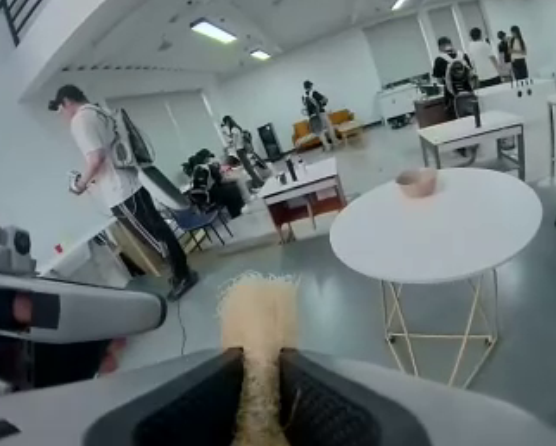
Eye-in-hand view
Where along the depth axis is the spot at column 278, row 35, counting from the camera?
4959 mm.
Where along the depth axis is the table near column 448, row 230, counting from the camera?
489 mm.
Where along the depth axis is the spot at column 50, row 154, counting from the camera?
2289 mm.
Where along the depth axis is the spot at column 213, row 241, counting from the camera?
3535 mm.
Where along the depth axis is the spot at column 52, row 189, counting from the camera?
2287 mm.
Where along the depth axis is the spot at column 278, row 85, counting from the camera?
5954 mm.
